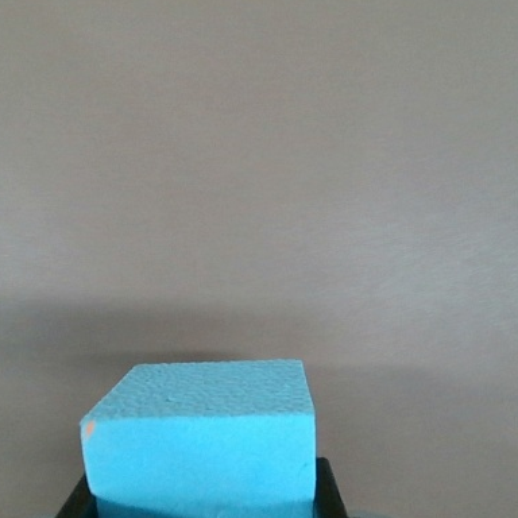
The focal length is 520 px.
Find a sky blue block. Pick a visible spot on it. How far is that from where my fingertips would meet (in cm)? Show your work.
Where the fingertips would meet: at (210, 479), depth ≈ 16.4 cm
Sky blue block: at (201, 449), depth ≈ 12.6 cm
Forward = object depth − fingertip depth = 12.6 − 16.4 = -3.8 cm
Right of the fingertips ≈ 0.0 cm
Down from the fingertips ≈ -2.1 cm
Total distance = √(forward² + right² + down²) = √((-3.8)² + 0.0² + (-2.1)²) = 4.3 cm
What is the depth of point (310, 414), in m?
0.12
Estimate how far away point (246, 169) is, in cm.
25.9
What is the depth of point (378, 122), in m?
0.25
